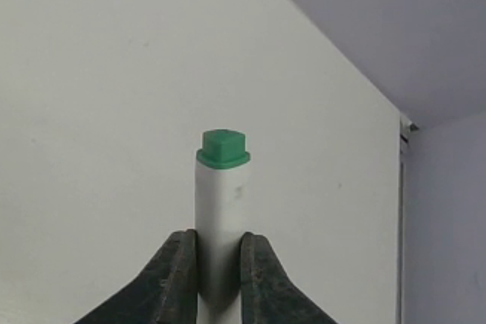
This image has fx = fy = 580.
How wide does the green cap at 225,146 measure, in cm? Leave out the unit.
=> 1.0
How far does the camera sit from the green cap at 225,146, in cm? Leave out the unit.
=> 13.8
